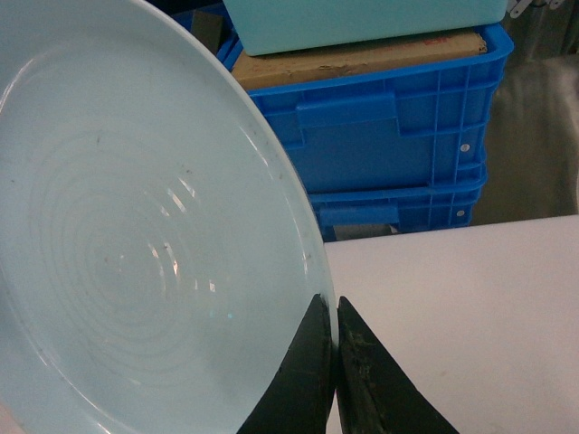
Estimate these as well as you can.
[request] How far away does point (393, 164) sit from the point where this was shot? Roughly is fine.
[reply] 0.44 meters
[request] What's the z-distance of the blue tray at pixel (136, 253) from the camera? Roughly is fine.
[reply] 0.13 meters
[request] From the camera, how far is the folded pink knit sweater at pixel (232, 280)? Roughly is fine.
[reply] Not in view
